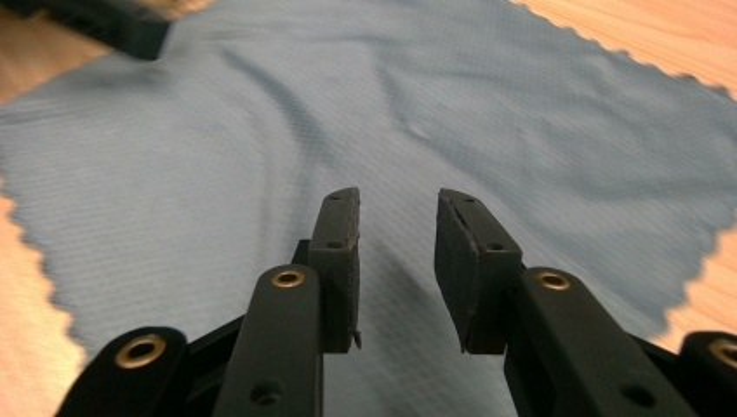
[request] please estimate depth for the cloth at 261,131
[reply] about 15.5 centimeters
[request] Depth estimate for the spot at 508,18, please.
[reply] about 19.4 centimeters
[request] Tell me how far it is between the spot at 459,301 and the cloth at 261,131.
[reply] about 11.0 centimeters
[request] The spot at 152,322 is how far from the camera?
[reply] about 11.5 centimeters
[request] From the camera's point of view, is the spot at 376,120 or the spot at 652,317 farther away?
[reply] the spot at 376,120
